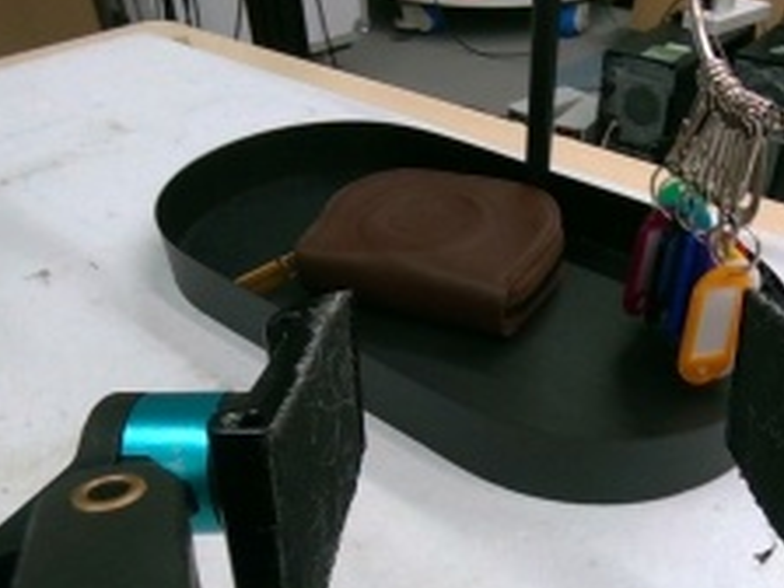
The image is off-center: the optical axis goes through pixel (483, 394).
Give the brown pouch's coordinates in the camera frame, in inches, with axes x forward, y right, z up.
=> [12.4, -0.7, 2.5]
